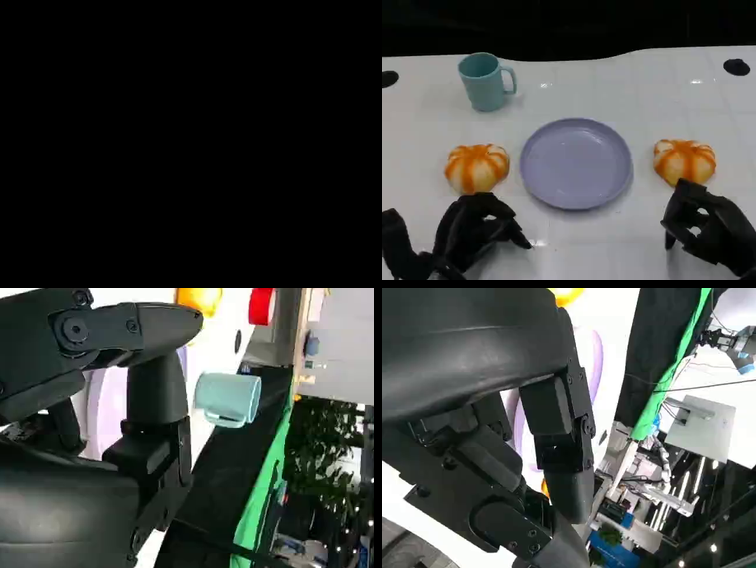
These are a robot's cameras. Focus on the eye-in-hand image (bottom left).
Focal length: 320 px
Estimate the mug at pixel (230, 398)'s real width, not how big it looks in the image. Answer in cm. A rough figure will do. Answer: Probably around 11 cm.
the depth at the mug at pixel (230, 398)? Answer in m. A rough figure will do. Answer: Depth: 0.52 m.
